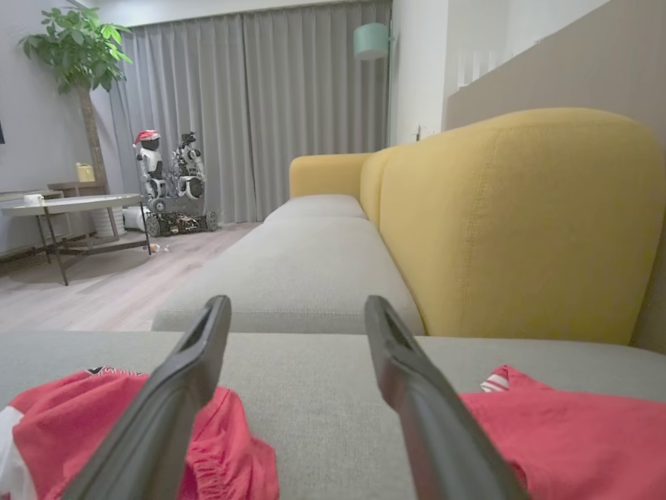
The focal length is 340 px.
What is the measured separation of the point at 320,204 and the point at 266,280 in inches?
59.11

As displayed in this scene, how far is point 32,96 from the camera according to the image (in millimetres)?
2573

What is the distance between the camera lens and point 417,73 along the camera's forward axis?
7.697 feet

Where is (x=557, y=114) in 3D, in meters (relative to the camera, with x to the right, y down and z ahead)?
(0.334, -0.202, 0.559)

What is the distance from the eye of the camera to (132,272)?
2.014 m

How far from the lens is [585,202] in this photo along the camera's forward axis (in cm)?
53.2

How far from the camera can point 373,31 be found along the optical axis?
300.0cm

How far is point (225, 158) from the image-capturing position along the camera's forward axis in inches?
146.77

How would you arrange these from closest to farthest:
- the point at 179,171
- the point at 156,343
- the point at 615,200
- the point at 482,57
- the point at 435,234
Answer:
the point at 156,343 → the point at 615,200 → the point at 435,234 → the point at 482,57 → the point at 179,171

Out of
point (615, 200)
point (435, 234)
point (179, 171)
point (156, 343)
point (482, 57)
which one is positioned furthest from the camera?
point (179, 171)

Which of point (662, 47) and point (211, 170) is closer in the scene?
point (662, 47)

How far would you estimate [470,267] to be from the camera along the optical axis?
1.900ft

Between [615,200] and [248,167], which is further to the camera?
[248,167]

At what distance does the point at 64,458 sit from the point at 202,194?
3545mm

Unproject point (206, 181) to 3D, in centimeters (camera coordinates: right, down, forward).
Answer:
(-141.9, -76.8, 377.0)

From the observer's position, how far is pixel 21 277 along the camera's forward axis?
1.939 m

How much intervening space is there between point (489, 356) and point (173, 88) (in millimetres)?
4106

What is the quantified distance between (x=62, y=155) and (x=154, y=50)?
148.4 cm

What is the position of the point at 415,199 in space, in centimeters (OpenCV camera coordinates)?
(19.8, -12.1, 87.9)

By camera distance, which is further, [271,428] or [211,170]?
[211,170]

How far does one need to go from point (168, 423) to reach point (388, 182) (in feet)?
4.577

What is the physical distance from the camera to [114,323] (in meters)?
1.328

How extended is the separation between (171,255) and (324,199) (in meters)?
1.199
